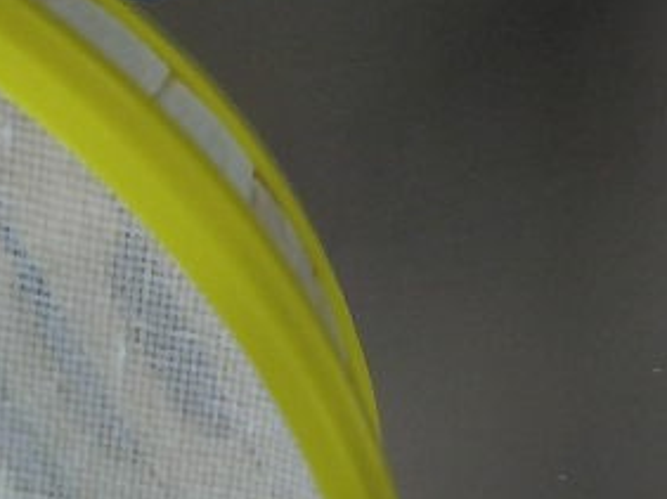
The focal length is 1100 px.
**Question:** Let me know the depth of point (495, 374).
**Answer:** 36.8 centimetres

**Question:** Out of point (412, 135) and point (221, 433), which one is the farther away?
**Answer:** point (412, 135)

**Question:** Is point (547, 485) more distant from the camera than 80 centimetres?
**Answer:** no

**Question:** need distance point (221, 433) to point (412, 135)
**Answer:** 20.2 centimetres

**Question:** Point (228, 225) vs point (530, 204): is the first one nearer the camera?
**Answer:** yes

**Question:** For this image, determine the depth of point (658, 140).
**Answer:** 34.5 centimetres

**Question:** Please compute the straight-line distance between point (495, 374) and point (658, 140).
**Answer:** 9.2 centimetres

